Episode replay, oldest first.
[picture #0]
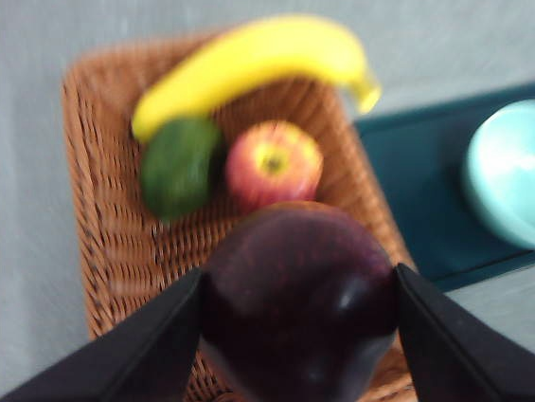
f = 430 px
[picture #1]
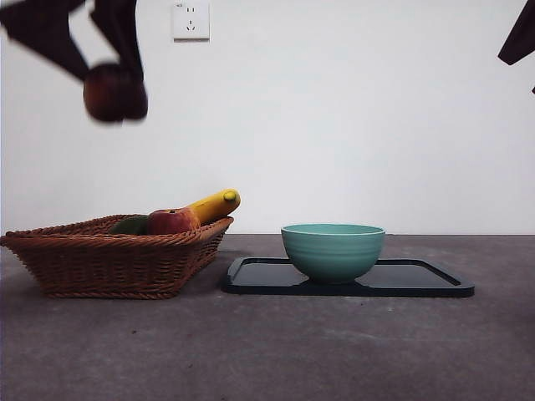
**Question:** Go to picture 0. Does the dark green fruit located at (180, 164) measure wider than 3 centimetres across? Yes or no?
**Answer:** yes

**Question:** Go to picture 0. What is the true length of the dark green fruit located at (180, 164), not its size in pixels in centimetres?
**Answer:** 7.7 centimetres

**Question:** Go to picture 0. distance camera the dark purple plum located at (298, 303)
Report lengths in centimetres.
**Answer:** 9.8 centimetres

